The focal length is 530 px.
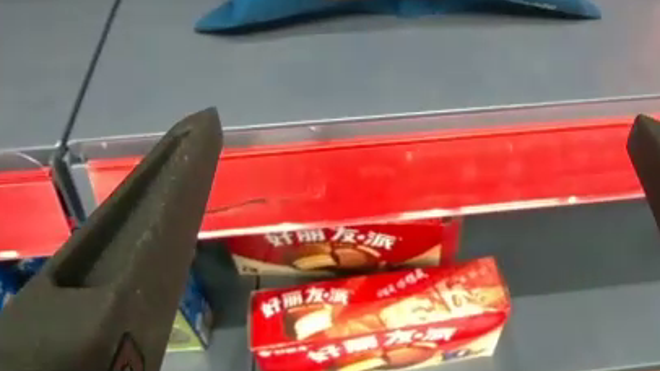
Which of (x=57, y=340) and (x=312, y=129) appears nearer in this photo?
(x=57, y=340)

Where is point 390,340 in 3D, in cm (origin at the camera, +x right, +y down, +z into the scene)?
(5.8, 14.1, 49.5)

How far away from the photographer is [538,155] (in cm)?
21.5

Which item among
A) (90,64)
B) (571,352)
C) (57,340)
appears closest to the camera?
(57,340)

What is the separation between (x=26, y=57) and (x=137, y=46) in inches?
2.09

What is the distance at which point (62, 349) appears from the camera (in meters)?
0.071

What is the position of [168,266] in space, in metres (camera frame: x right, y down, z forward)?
(-0.027, 0.014, 0.097)

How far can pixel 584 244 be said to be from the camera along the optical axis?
23.73 inches

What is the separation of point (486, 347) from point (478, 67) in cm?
38.7

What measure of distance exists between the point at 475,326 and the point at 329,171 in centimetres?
33.3

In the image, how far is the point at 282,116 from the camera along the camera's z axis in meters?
0.226

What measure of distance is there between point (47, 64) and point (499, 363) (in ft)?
1.588

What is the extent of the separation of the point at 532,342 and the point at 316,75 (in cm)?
44.0

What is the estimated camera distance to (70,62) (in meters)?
0.267

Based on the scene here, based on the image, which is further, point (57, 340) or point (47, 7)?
point (47, 7)

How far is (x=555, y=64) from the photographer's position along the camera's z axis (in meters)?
0.228

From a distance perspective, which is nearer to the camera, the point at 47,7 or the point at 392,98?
the point at 392,98

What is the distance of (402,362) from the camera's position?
535 millimetres

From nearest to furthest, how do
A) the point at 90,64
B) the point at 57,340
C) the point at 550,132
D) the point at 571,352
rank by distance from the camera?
the point at 57,340, the point at 550,132, the point at 90,64, the point at 571,352

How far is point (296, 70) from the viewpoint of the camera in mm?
243

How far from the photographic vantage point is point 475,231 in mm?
623

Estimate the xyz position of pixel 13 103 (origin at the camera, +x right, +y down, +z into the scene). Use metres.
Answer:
(-0.139, -0.037, 0.252)

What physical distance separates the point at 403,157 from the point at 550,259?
0.452m
